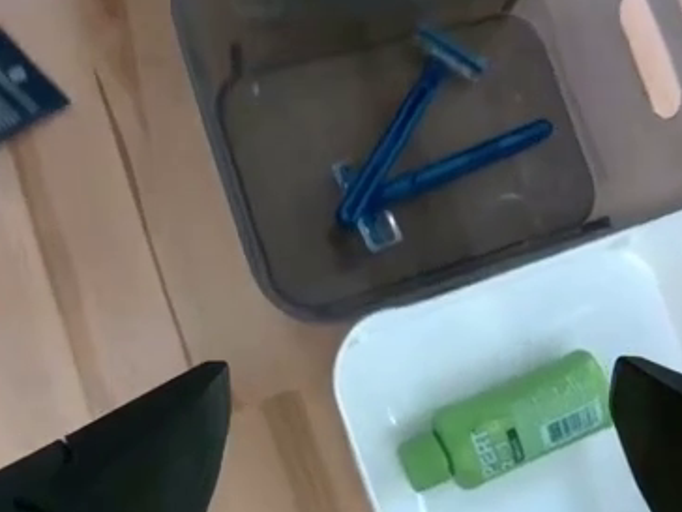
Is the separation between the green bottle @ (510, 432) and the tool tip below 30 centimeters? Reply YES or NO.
YES
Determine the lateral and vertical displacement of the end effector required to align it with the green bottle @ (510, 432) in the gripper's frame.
right: 4.6 centimeters; down: 9.3 centimeters
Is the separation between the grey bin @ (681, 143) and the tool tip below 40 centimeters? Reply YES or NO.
YES
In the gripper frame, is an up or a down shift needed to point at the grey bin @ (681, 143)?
up
